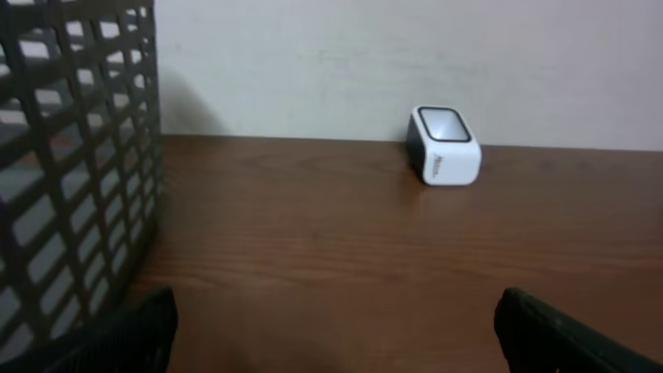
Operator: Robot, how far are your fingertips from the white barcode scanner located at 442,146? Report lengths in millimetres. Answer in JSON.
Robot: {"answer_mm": 436}
